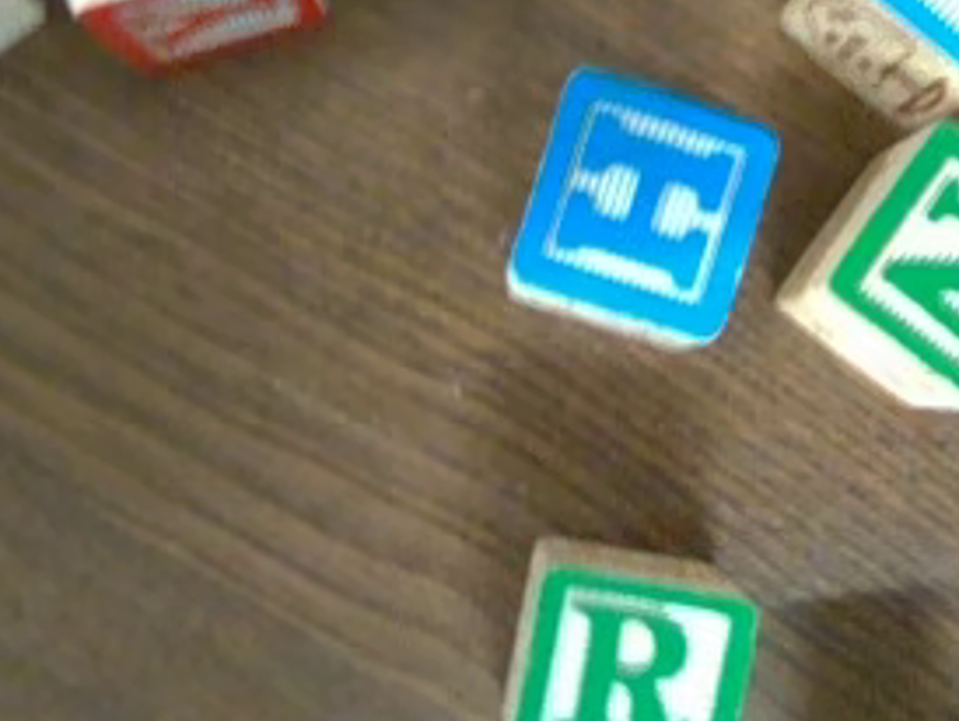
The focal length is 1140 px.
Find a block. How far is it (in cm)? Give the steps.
Position in the image: (642, 211)
Edge pixels: (607, 328), (678, 101)
Apparent size = sqrt((678 - 607)^2 + (328 - 101)^2) = 238 px
Real size ≈ 3.2 cm
Depth = focal length * real size / apparent size = 1140 * 3.2 / 238 = 15.3 cm
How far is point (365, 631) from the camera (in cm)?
18.0
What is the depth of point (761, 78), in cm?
18.6
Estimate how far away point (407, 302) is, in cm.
18.1
